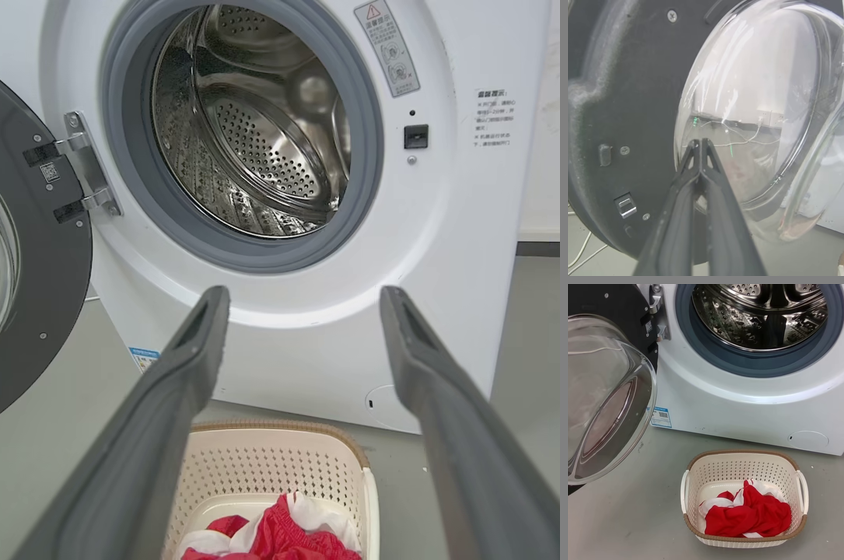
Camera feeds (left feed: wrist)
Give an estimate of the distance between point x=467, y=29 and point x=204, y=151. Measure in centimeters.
Roughly 62.6 centimeters.
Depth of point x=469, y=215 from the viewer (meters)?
It's about 0.368 meters away.
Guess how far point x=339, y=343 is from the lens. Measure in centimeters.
Looks like 53.0 centimeters.
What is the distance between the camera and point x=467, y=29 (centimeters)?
Maybe 28.7 centimeters.
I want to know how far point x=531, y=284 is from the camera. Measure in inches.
Point x=531, y=284 sits about 34.2 inches away.
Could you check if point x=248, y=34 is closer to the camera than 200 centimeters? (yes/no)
yes
